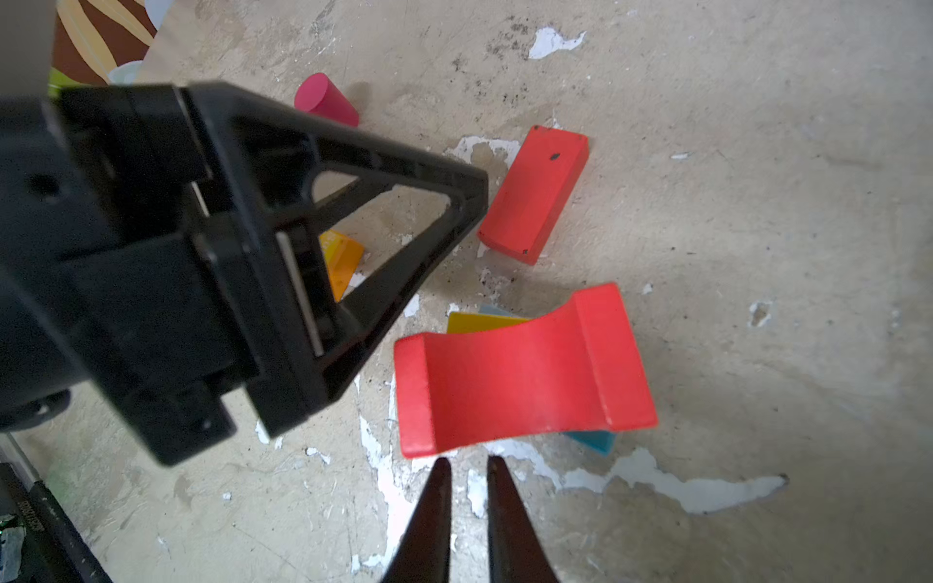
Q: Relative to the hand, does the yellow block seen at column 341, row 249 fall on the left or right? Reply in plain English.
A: The yellow block seen at column 341, row 249? left.
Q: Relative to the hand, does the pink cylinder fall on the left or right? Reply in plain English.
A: The pink cylinder? left.
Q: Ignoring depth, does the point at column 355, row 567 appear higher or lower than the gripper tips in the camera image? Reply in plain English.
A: The point at column 355, row 567 is lower in the camera image.
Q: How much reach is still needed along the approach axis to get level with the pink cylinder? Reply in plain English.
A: 180 mm forward.
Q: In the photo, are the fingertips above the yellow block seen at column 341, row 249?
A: No.
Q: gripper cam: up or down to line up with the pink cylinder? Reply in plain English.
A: It has to go up to point at the pink cylinder.
